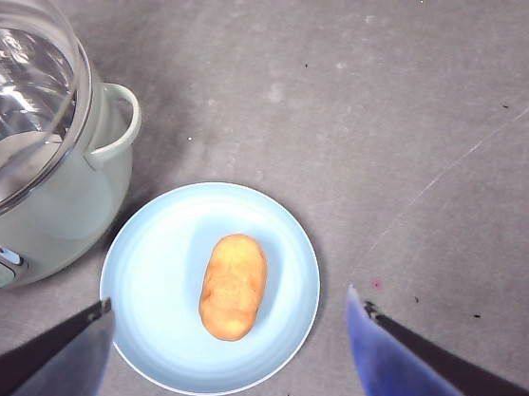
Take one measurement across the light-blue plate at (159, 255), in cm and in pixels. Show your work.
Real span ≈ 19.7 cm
Edges: (181, 187), (241, 389)
Span in pixels = √((241 - 181)² + (389 - 187)²) = 211 px
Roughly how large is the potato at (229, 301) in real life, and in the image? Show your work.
Real span ≈ 8.8 cm
Edges: (220, 338), (246, 236)
Span in pixels = √((246 - 220)² + (338 - 236)²) = 105 px
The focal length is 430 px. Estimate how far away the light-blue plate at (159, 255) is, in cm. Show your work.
Depth = focal length · real span / span in pixels = 430 · 19.7 / 211 = 40.1 cm
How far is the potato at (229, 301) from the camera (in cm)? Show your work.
Depth = focal length · real span / span in pixels = 430 · 8.8 / 105 = 36.0 cm
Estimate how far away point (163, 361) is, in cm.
37.8
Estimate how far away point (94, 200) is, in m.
0.366
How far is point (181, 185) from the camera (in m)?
0.454
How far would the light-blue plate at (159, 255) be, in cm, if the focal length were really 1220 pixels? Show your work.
Depth = focal length · real span / span in pixels = 1220 · 19.7 / 211 = 113.9 cm
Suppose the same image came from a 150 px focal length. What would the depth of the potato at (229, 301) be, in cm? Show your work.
Depth = focal length · real span / span in pixels = 150 · 8.8 / 105 = 12.6 cm
